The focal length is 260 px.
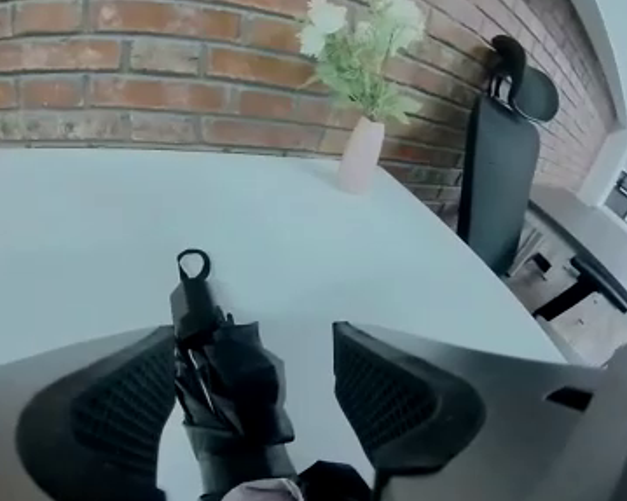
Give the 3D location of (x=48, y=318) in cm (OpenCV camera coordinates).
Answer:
(-20.7, 6.8, 14.9)

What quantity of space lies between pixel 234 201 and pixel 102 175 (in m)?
0.203

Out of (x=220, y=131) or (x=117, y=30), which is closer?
(x=117, y=30)

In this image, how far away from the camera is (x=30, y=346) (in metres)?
0.130

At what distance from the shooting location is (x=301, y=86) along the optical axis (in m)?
0.400

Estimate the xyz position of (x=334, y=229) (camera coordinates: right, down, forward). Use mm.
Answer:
(28, -27, 348)

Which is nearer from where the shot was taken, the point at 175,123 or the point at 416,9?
the point at 416,9

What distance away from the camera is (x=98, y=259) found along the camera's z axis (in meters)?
0.205

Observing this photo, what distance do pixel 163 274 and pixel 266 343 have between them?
0.372ft

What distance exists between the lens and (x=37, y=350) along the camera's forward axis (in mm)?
132

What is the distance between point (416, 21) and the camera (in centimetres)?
23.0

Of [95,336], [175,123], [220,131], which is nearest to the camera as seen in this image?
[95,336]

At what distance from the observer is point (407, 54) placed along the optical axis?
43.5 cm

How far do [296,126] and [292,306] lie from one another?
34.7 centimetres

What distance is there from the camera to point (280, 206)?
35.4 cm

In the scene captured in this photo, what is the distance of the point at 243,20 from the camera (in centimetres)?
28.7

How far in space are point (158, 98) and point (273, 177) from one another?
22.9 centimetres

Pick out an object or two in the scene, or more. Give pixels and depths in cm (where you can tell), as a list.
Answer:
- folded black umbrella (222, 398)
- black office chair (498, 159): 50.7 cm
- brick wall (48, 11): 14.6 cm
